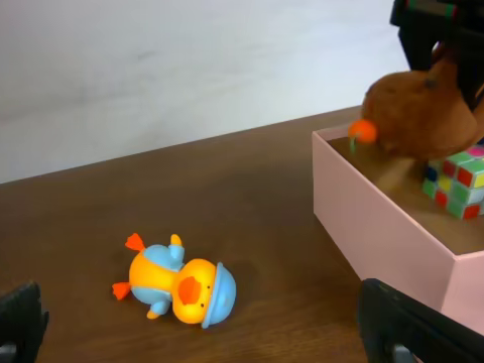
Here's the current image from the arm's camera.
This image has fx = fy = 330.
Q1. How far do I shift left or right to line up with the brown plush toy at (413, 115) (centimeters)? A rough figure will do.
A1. 16 cm to the right

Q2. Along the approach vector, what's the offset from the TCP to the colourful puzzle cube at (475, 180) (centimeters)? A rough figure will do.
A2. 20 cm

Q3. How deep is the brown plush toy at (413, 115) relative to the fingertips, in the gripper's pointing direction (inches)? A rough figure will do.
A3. 7 in

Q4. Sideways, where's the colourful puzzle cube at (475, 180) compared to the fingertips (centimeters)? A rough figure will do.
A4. 25 cm to the right

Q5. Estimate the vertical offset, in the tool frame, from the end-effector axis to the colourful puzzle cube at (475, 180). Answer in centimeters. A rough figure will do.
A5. 6 cm down

